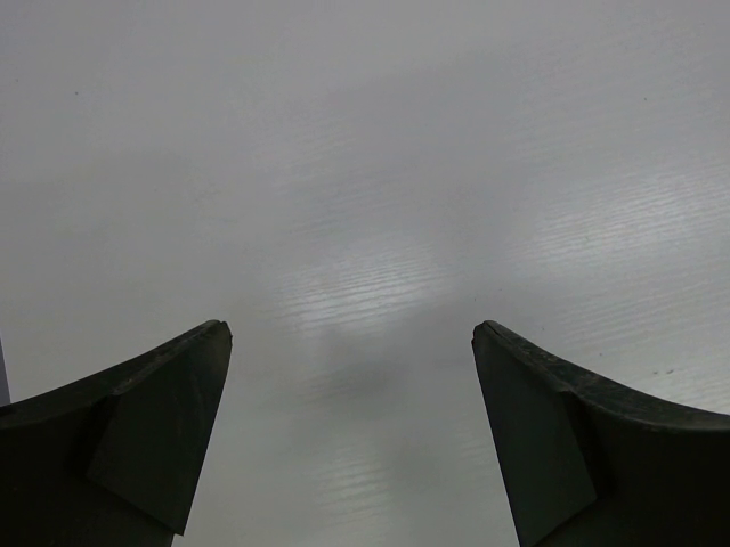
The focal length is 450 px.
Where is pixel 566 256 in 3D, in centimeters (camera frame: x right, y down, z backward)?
(10.4, -1.2, -23.4)

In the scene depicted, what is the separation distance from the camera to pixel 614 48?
0.785 feet

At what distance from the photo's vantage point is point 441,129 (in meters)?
0.24

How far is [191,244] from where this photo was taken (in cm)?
25.3

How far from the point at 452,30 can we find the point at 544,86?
0.06 metres

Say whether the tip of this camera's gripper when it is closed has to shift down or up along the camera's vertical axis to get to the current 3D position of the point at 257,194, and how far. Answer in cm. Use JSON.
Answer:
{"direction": "up", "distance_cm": 6.5}

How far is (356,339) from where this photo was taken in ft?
0.79

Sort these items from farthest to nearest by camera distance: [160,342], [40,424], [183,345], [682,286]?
[160,342], [682,286], [183,345], [40,424]

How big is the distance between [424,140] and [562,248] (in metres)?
0.09

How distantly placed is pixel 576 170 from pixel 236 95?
19.5 cm

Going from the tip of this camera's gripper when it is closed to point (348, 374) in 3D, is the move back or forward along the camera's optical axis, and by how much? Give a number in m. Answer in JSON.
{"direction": "forward", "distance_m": 0.090}

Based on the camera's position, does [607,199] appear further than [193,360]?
Yes

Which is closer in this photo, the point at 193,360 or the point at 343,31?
the point at 193,360

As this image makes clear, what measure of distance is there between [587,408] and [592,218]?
18.5cm

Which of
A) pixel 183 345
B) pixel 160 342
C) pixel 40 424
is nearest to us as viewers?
pixel 40 424

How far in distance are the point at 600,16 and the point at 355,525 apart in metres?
0.30

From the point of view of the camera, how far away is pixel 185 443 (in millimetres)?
116

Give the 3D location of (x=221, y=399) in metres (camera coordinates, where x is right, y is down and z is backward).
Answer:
(-0.081, 0.066, -0.245)

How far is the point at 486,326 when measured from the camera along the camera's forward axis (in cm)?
14.2

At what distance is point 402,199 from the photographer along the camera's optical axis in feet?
0.80

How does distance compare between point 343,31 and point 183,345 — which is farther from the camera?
point 343,31

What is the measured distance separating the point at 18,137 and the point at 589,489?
0.34 meters

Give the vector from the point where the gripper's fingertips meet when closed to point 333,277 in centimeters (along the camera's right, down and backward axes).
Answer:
(-1.3, -1.8, -9.5)

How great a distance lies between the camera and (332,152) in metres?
0.25

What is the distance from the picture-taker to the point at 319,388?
0.24 metres

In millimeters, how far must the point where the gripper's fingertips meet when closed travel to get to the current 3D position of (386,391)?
99

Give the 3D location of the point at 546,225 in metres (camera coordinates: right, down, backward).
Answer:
(0.095, -0.029, -0.236)
